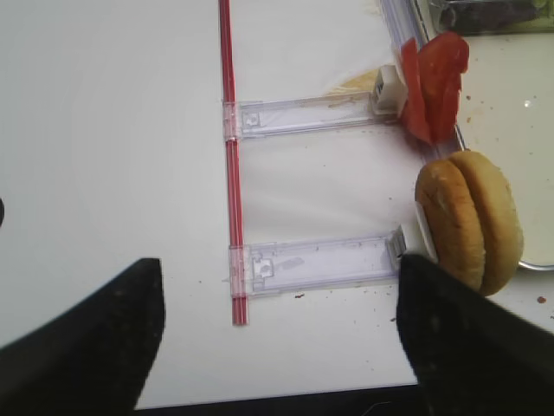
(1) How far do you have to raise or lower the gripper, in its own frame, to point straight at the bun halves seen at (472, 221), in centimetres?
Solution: down: 3.2 cm
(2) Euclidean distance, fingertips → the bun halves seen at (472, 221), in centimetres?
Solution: 15.5 cm
